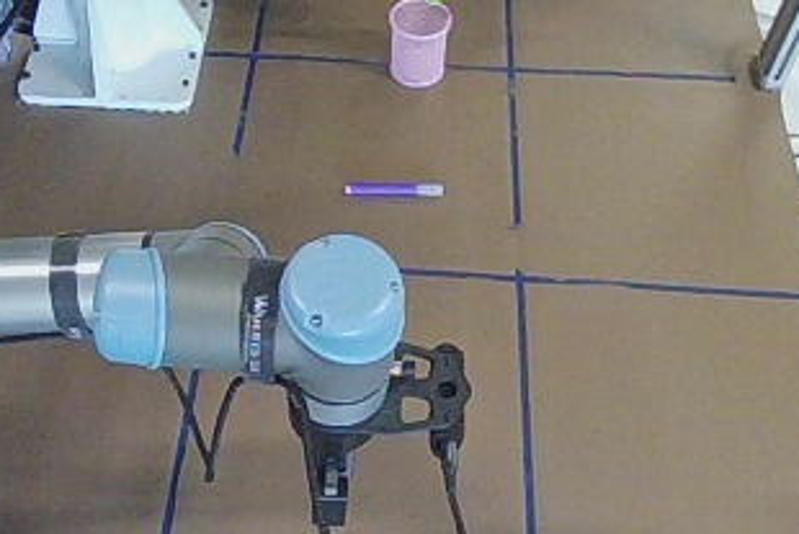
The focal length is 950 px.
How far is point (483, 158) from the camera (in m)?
1.35
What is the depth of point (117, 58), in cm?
142.0
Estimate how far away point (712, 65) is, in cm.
147.0
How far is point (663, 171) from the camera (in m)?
1.35
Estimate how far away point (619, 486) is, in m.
1.07
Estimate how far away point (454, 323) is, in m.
1.20
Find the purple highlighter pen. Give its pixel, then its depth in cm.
(351, 189), 132.0 cm
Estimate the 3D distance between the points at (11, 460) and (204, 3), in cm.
81.7
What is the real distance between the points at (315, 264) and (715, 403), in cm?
73.6
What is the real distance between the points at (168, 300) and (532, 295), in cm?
72.8
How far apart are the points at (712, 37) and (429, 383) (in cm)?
106.7
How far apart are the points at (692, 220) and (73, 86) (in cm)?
90.9
